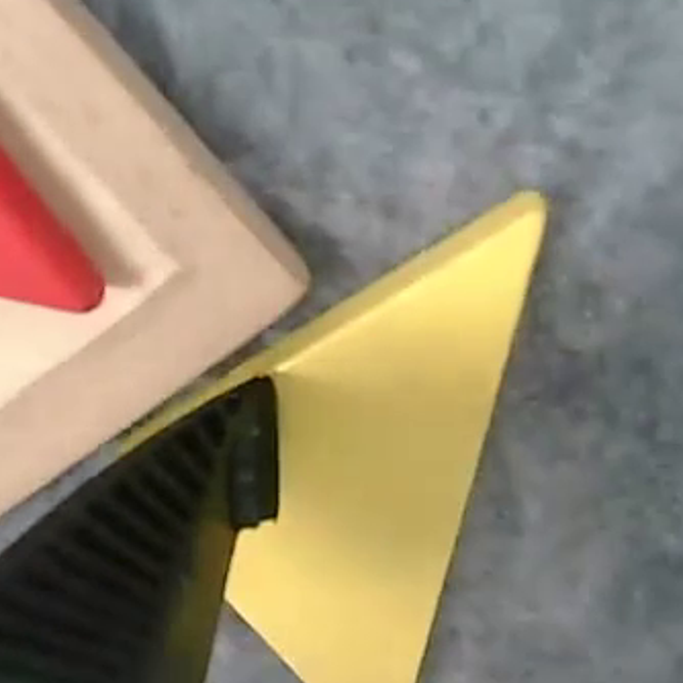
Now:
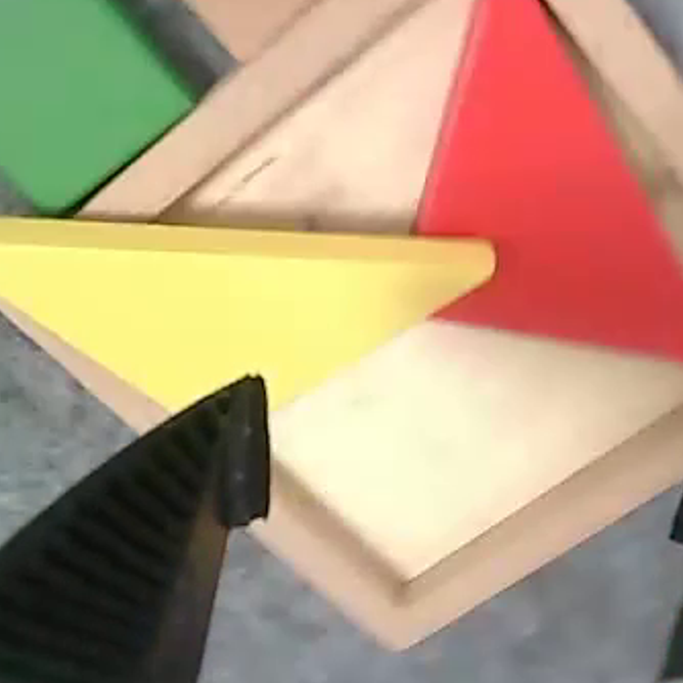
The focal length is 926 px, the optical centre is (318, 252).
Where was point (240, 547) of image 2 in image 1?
out of view
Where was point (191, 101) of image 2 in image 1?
out of view
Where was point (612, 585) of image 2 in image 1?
hidden
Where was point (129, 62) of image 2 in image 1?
out of view
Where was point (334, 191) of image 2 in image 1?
out of view
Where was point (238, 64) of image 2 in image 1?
out of view
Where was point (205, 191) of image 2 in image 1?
out of view
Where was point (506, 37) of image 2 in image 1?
out of view
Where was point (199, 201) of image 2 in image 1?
out of view
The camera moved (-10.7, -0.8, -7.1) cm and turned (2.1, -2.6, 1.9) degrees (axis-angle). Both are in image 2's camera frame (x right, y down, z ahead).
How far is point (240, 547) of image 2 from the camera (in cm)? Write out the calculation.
Match in image 1: out of view, so can't triangulate
Depth by eye ≈ 21.7 cm
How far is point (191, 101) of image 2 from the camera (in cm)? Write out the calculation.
Match in image 1: out of view, so can't triangulate
Depth by eye ≈ 16.8 cm
